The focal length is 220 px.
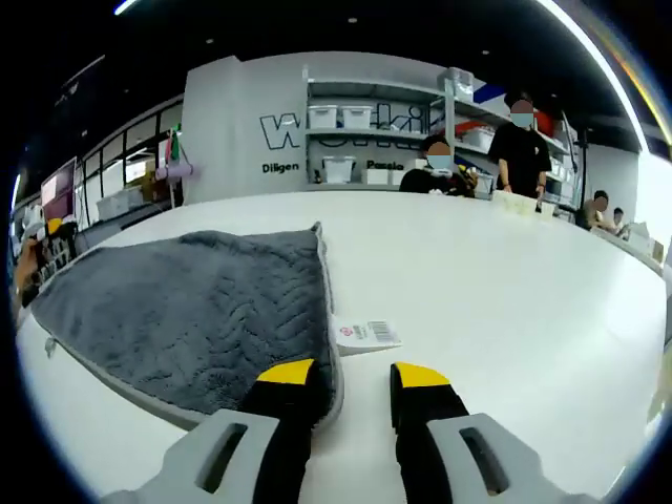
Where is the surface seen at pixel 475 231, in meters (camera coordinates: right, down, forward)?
(0.268, -0.064, 0.414)

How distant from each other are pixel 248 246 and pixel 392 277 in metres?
0.20

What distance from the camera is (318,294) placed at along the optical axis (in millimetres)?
185

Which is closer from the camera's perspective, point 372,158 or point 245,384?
point 245,384

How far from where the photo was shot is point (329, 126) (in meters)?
1.86

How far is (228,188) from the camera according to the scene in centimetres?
241.9

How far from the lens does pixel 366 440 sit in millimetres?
79

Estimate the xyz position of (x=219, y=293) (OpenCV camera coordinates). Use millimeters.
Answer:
(-121, 30, 183)

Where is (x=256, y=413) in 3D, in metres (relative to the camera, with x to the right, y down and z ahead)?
(-0.034, 0.056, 0.063)

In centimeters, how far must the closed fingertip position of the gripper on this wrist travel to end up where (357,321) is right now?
4.0

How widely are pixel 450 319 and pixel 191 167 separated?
2821mm

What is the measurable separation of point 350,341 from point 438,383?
75 millimetres

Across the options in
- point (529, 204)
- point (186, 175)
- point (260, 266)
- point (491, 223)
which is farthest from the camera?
point (186, 175)

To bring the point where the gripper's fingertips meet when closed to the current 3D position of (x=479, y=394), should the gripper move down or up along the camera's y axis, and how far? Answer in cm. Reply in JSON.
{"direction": "down", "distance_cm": 2.3}

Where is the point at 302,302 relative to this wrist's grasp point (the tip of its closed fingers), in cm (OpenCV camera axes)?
(-4.8, -2.2, 4.7)

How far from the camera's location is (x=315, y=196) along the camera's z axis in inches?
33.89

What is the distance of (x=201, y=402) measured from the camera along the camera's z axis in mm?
83

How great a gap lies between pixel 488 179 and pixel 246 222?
297.9cm

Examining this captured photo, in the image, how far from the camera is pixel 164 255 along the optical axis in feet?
0.88

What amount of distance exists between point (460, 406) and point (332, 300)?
13.8 cm

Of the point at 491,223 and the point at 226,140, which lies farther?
the point at 226,140

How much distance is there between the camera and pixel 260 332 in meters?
0.14

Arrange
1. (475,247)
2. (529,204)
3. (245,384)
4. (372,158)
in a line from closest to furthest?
(245,384) < (475,247) < (529,204) < (372,158)

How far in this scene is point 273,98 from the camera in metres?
2.11

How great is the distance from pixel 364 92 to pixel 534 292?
8.912 ft

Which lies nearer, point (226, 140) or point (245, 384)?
point (245, 384)

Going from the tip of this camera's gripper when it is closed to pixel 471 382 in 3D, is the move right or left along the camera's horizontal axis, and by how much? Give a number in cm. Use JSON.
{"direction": "right", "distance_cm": 6.5}
